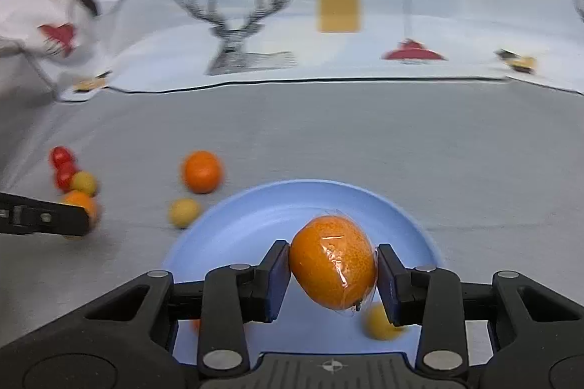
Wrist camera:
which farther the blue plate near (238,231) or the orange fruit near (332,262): The blue plate.
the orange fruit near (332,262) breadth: 30 mm.
